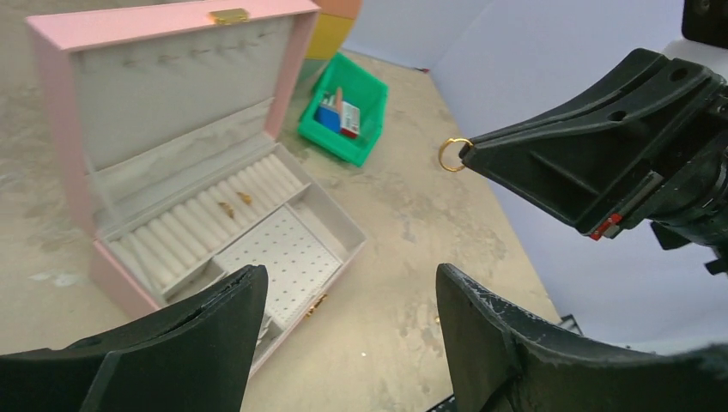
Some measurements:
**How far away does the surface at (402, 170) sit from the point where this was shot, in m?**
0.724

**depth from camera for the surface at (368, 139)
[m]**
0.614

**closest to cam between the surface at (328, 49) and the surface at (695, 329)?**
surface at (328, 49)

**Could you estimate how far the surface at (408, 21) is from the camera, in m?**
0.864

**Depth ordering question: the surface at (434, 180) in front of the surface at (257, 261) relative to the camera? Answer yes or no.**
No.

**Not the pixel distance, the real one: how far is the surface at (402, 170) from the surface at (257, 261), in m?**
0.413

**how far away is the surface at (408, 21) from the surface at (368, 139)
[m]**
0.421

